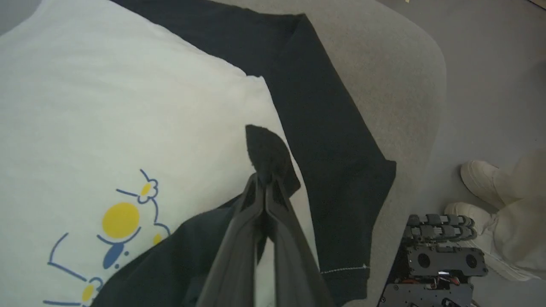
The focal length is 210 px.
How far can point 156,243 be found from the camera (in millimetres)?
140

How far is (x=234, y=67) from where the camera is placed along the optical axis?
0.690 ft

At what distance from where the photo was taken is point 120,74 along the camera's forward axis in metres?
0.194

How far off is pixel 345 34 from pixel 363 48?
3.2cm

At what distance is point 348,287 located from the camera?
5.84 inches

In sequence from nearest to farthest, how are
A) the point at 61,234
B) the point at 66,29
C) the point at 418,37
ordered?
the point at 61,234 → the point at 66,29 → the point at 418,37

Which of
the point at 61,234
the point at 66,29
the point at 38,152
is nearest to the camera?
the point at 61,234

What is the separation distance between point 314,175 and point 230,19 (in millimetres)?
203

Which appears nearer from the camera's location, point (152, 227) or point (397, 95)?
point (152, 227)

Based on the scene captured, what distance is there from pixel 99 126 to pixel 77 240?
0.088 metres

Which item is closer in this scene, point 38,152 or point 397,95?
point 38,152

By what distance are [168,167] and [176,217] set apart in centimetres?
3.9

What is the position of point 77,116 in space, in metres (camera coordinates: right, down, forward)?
(-0.162, -0.028, 0.170)

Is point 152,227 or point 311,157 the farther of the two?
point 311,157

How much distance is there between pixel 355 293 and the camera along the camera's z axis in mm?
149

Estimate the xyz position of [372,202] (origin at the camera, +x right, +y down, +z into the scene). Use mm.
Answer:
(86, 45, 178)

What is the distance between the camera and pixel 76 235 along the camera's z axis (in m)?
0.133

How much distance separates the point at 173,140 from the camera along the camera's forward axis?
0.173 m

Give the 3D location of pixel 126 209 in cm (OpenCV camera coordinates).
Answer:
(-10.2, 4.2, 14.5)

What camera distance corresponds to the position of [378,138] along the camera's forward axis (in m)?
0.217

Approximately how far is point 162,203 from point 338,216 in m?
0.133

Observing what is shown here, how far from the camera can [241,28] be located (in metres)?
0.236
